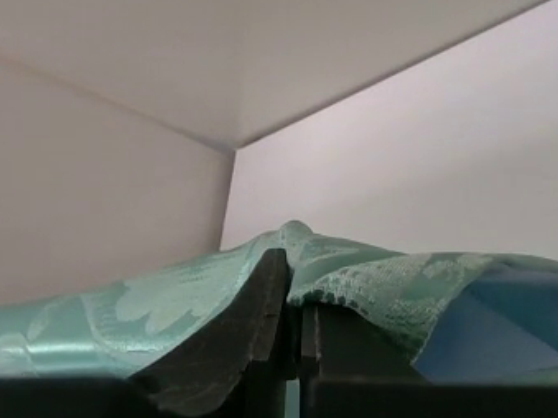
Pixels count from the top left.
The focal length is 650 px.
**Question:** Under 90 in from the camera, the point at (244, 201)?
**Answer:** yes

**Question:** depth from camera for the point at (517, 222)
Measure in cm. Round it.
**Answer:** 61 cm

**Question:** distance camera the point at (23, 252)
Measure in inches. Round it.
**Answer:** 35 in

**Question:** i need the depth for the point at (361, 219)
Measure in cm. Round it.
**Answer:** 79 cm

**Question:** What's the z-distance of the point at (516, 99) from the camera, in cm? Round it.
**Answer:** 66 cm

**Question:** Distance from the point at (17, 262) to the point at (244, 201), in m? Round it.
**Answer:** 0.34 m

